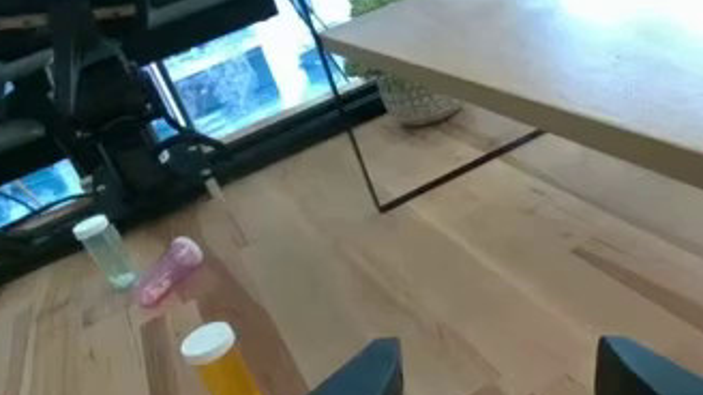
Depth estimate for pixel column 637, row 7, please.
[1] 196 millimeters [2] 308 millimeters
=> [2]
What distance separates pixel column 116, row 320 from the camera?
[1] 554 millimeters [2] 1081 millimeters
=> [1]
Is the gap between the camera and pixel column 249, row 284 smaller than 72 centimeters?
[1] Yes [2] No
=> [1]
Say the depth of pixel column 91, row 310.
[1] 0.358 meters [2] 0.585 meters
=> [2]
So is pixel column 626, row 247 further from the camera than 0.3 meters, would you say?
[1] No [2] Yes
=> [2]
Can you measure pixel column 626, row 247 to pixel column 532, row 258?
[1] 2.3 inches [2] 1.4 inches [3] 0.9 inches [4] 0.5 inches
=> [1]
